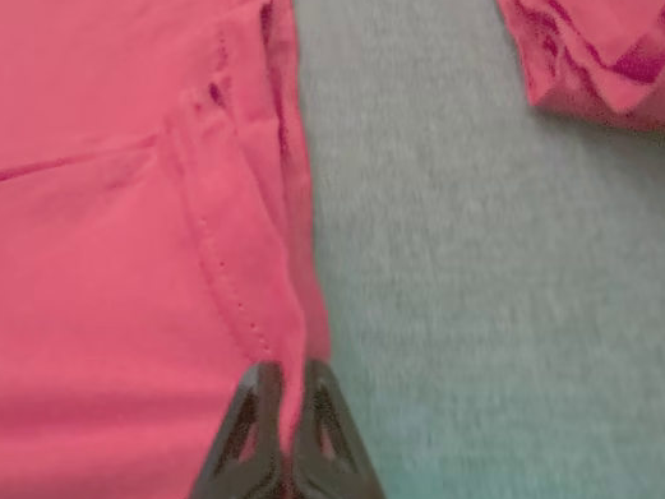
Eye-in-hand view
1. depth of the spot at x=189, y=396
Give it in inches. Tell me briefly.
4.7 inches from the camera.
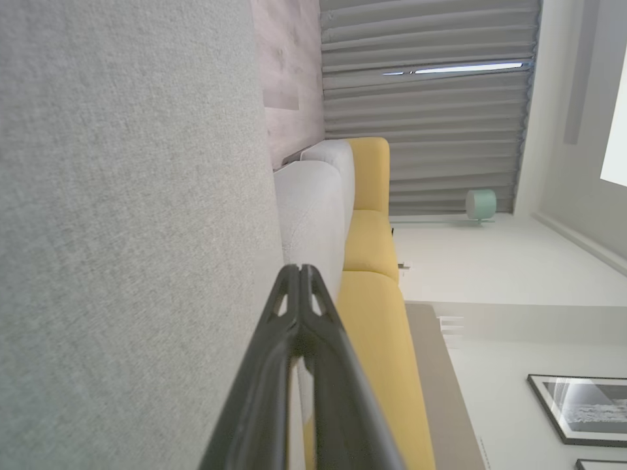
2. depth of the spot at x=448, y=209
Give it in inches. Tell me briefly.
145.0 inches from the camera.
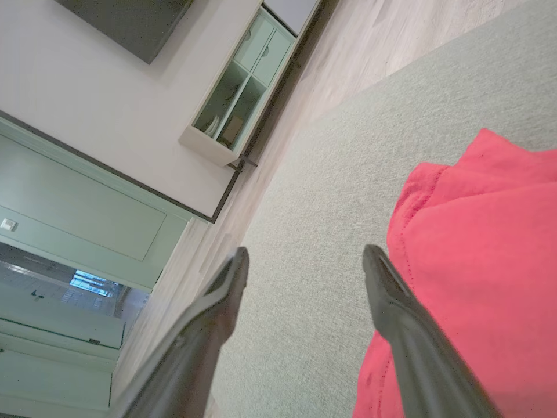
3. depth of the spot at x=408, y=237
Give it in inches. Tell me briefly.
5.7 inches from the camera.
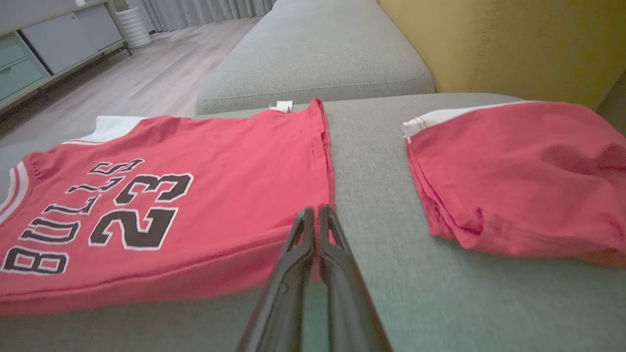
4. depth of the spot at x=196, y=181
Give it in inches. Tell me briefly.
9.5 inches from the camera.
